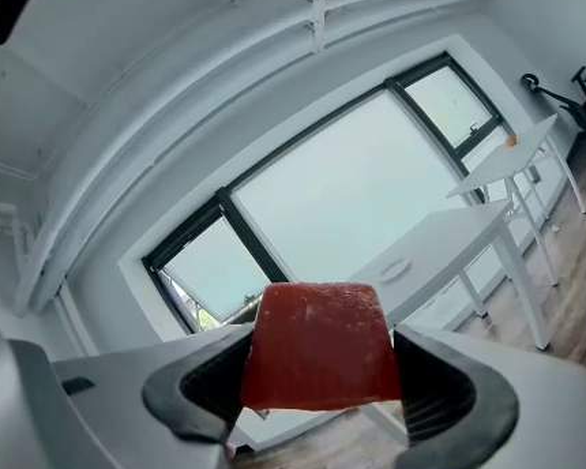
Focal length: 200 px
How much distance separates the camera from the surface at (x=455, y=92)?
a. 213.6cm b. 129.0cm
b.
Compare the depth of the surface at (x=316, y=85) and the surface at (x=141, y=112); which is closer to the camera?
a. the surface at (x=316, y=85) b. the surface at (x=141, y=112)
b.
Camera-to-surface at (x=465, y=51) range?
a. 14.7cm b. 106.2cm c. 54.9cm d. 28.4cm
b.
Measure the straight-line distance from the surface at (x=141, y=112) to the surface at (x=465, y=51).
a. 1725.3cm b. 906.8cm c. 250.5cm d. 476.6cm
c.
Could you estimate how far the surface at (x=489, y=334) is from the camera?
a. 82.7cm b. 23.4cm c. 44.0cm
a.
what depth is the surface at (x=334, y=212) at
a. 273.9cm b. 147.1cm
b.
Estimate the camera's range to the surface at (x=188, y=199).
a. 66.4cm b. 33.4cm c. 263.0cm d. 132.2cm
d.
